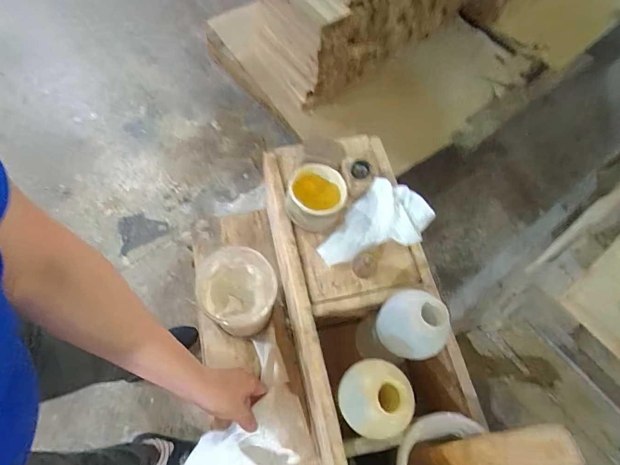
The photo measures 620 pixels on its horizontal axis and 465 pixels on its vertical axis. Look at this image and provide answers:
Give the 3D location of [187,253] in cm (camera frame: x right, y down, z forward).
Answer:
(-42.7, 7.3, 129.1)

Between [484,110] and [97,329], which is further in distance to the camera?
[484,110]

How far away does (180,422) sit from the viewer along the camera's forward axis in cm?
110.4

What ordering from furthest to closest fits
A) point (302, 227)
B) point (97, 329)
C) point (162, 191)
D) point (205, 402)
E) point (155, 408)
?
point (162, 191), point (155, 408), point (302, 227), point (205, 402), point (97, 329)

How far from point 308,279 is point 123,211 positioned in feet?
3.52

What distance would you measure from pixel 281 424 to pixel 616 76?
1.77 meters

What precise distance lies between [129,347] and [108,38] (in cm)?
167.6

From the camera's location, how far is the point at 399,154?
1.78 m

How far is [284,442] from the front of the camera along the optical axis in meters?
0.52

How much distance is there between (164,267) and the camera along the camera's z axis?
1254 mm

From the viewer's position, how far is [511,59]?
1600 millimetres

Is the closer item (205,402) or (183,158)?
(205,402)

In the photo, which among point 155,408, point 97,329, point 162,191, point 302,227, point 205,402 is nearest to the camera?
point 97,329

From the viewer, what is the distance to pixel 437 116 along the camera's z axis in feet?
5.30

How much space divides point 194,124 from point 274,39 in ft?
1.53

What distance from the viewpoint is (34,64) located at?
5.066 feet

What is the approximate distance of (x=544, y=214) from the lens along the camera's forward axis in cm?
135.2

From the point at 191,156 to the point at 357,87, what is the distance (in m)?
0.77

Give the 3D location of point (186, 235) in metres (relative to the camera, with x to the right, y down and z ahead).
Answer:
(-0.449, 0.012, 1.348)

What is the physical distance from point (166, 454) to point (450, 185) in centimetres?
133.4

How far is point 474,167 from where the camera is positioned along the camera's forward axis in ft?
4.90

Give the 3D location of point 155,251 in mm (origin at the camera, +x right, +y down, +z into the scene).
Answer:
(-548, 69, 1302)

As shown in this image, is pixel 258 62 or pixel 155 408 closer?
pixel 155 408
